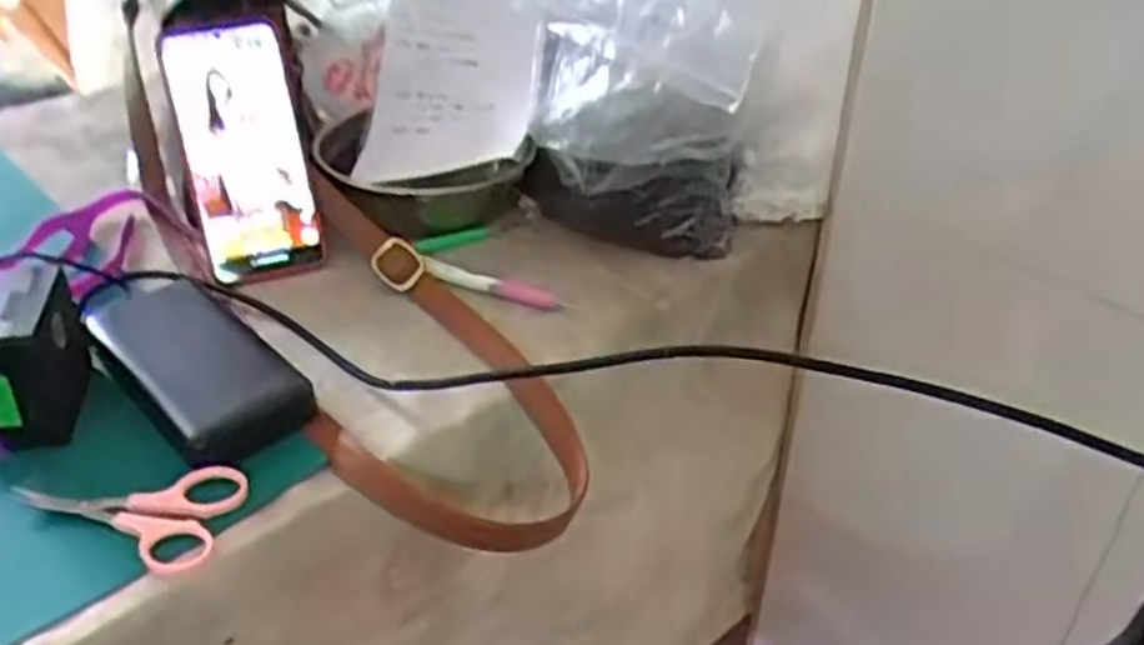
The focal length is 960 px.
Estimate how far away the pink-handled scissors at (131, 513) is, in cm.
45.9
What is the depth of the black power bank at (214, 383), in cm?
54.1
